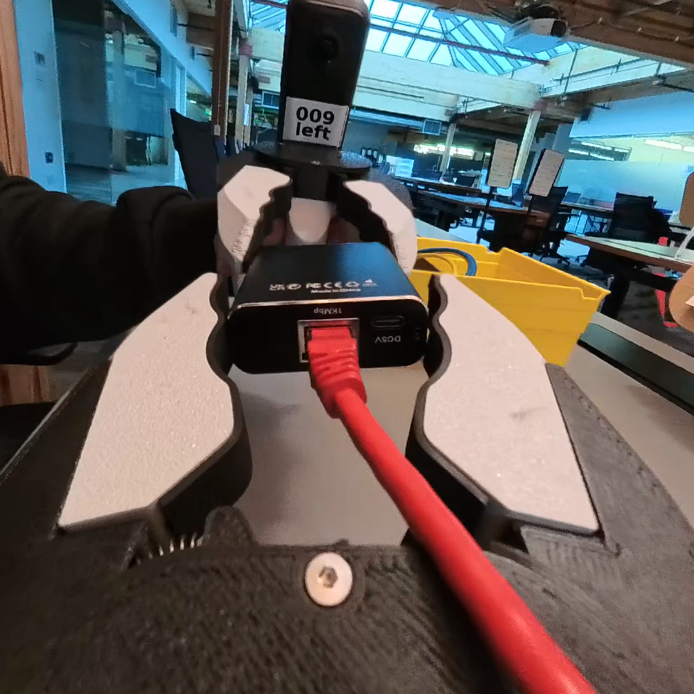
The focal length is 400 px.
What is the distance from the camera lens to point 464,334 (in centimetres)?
10.0

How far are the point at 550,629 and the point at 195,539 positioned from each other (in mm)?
55

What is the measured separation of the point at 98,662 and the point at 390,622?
3.2 cm

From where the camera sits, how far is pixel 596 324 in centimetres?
67.3

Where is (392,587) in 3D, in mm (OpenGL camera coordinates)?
(5, -29, -53)

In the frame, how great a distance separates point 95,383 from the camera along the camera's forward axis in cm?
8.2

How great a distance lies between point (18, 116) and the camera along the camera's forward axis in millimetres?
666

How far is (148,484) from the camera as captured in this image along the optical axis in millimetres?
66

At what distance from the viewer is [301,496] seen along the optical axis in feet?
0.821

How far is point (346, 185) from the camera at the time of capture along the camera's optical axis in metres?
0.200

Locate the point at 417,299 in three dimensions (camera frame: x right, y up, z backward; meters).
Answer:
(0.018, 0.013, -0.104)

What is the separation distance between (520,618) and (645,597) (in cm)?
2.0

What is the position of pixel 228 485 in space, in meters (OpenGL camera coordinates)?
(-0.022, -0.024, -0.075)

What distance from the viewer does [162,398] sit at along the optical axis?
8.0 cm

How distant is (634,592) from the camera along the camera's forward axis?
0.192ft
